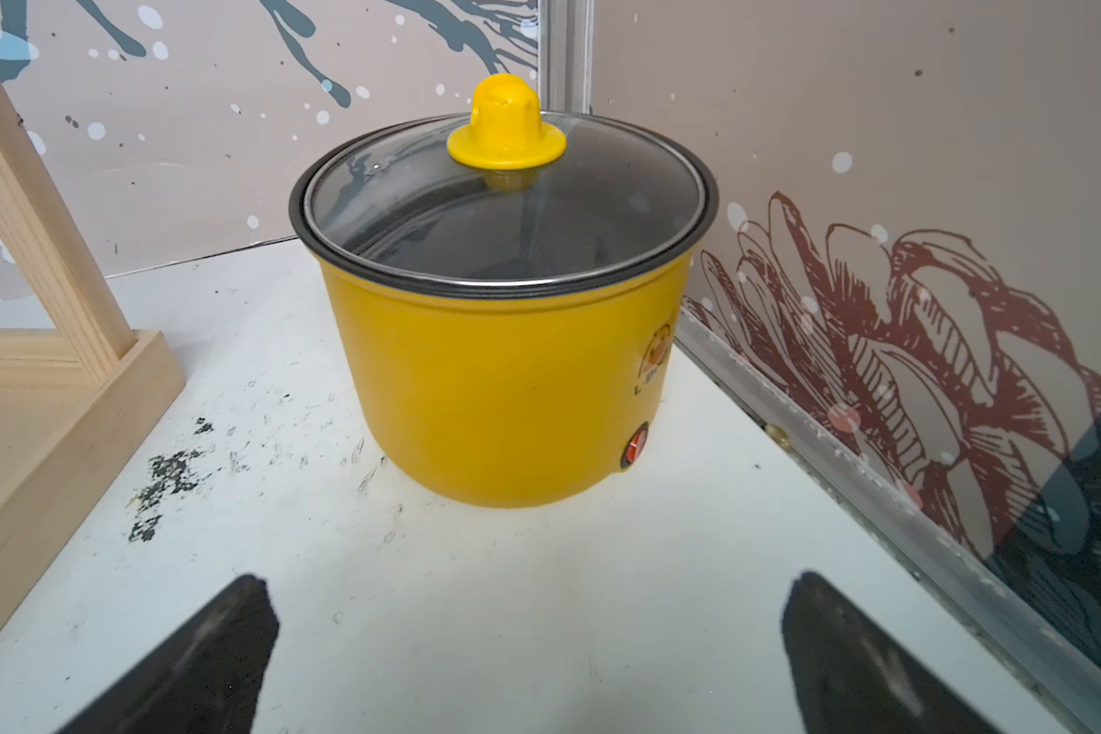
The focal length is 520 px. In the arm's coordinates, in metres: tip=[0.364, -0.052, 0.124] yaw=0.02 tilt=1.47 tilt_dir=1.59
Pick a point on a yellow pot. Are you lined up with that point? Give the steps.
Yellow pot: pixel (504, 367)
Spot straight below the gripper: below the picture
Offset right in the picture ~ -0.009 m
Offset up in the picture ~ 0.084 m
Picture right, in the arm's axes = (cos(yaw), sin(yaw)) = (cos(0.02), sin(0.02)) = (1.000, 0.020)
Picture up, in the arm's axes = (-sin(yaw), cos(yaw)) = (-0.020, 1.000)
Move = offset right * picture right + offset up * picture up = -0.009 * (1.000, 0.020) + 0.084 * (-0.020, 1.000) = (-0.011, 0.084) m
New position = tip + move = (0.364, -0.052) + (-0.011, 0.084) = (0.353, 0.032) m
Length of the move = sqrt((-0.011)**2 + 0.084**2) = 0.085 m
Lined up (within 0.02 m)? 0.085 >= 0.02, so no
